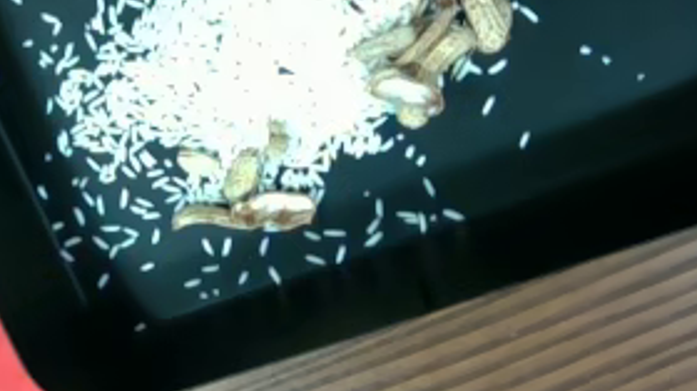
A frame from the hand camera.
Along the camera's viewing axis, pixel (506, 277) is 9.7 in out.
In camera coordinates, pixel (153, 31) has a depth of 10.1 in.
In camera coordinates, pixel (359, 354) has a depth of 11.4 in.
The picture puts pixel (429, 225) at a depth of 10.8 in.
